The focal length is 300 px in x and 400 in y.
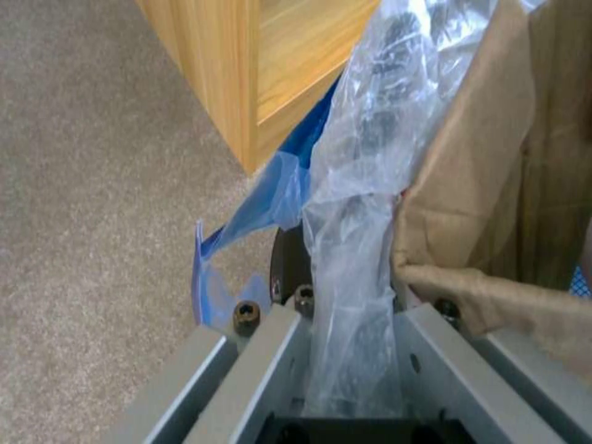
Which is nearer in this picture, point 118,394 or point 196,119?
point 118,394

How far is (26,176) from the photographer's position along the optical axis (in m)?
0.46

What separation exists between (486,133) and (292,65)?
382 millimetres

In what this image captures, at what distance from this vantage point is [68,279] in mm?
420

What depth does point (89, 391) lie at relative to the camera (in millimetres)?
379

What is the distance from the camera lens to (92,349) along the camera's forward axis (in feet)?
1.30

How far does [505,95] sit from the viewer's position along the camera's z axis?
11.5 centimetres

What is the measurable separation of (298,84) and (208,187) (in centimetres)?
19.1

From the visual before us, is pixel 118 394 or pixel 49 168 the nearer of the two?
pixel 118 394

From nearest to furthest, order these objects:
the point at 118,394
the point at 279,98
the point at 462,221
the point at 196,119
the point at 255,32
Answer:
the point at 462,221, the point at 255,32, the point at 118,394, the point at 279,98, the point at 196,119

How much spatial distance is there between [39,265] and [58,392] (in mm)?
140

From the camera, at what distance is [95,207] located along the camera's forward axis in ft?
1.51

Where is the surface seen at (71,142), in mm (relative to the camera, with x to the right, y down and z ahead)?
(-370, -101, 490)

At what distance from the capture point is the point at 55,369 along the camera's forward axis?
0.38 m

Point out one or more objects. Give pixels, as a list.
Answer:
- liner (364,185)
- cardboard scrap (494,185)

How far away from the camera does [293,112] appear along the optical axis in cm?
48.6

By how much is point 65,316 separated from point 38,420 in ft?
0.31

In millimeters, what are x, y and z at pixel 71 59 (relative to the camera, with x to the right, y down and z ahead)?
(-410, -227, 545)
